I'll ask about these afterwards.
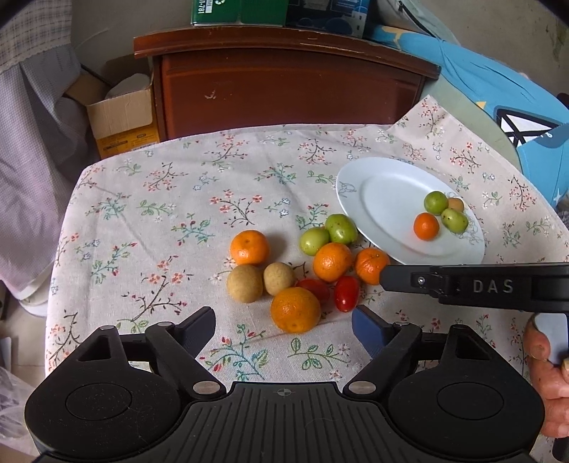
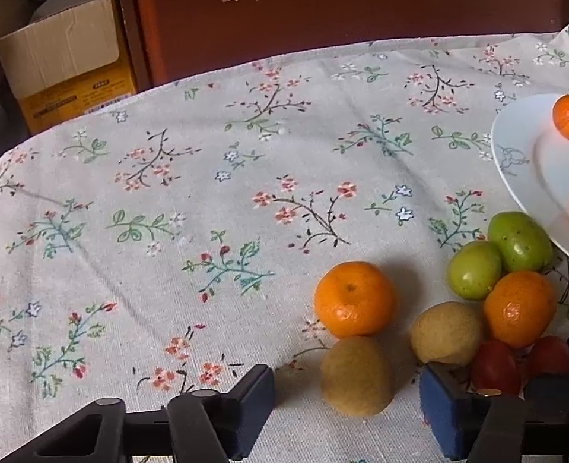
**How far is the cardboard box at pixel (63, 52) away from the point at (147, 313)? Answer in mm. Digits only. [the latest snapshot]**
316

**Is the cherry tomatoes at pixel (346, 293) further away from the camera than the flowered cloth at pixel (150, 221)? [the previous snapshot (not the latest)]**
No

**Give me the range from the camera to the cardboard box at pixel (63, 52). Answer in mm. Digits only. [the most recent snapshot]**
368

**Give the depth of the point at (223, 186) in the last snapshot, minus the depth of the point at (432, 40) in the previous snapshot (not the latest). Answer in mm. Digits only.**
-93

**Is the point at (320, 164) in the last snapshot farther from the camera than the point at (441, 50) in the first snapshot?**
No

